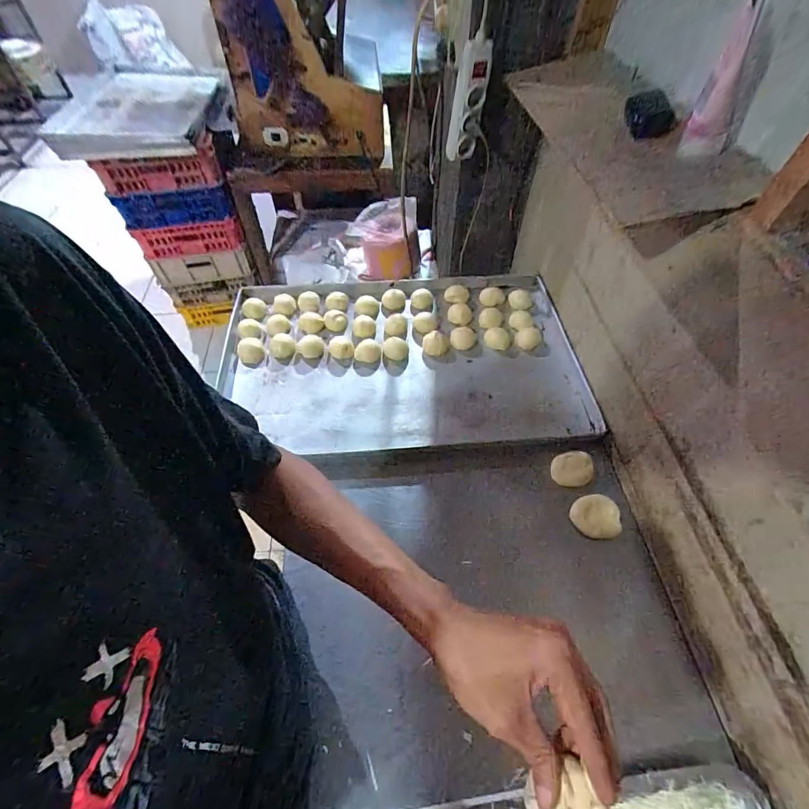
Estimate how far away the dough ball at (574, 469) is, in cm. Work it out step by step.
Edge pixels: (549, 469), (594, 469)
Actual size ≈ 7.6 cm
Size in pixels = 594 − 549 = 45 px
Focal length ≈ 410 px
Distance from the camera = focal length × actual size / size in pixels = 410 × 7.6 / 45 = 69.2 cm
